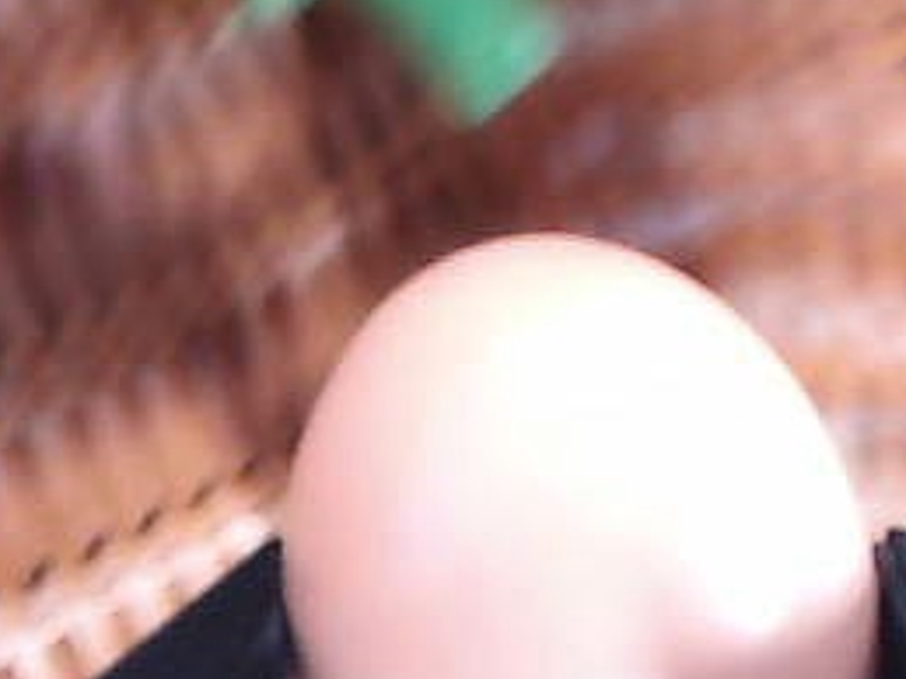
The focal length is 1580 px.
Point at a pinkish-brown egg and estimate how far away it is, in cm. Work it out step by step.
Position in the image: (585, 589)
Edges: (301, 673), (868, 565)
Span in the image = sqrt((868 - 301)**2 + (673 - 565)**2) = 577 px
Real span ~ 4.1 cm
Distance = focal length * real span / span in the image = 1580 * 4.1 / 577 = 11.2 cm
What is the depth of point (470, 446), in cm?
11.0
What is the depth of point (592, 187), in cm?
15.4
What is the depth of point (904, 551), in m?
0.121
